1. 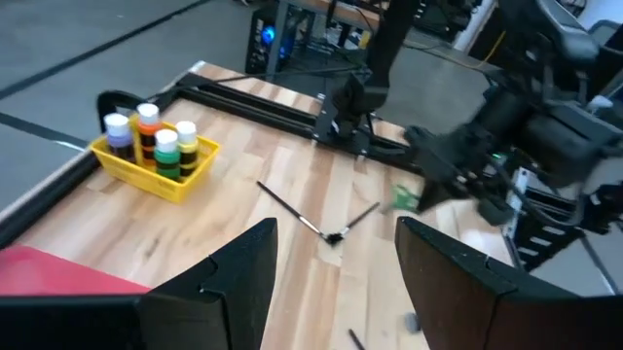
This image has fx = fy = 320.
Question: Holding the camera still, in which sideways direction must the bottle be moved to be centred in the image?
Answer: right

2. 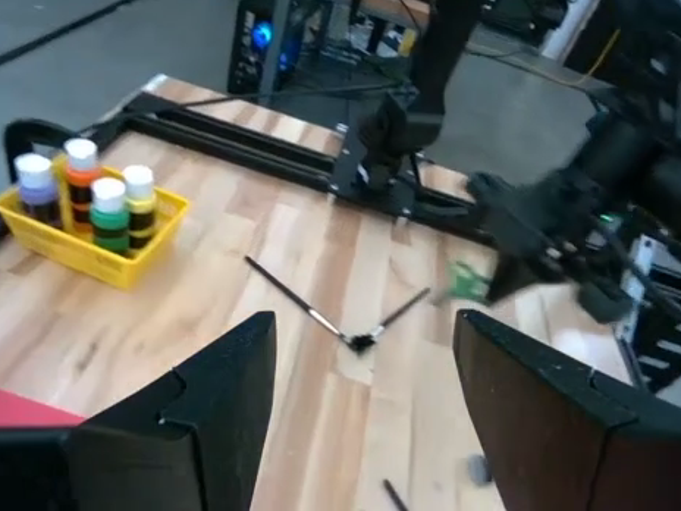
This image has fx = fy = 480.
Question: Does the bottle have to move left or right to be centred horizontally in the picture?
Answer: right

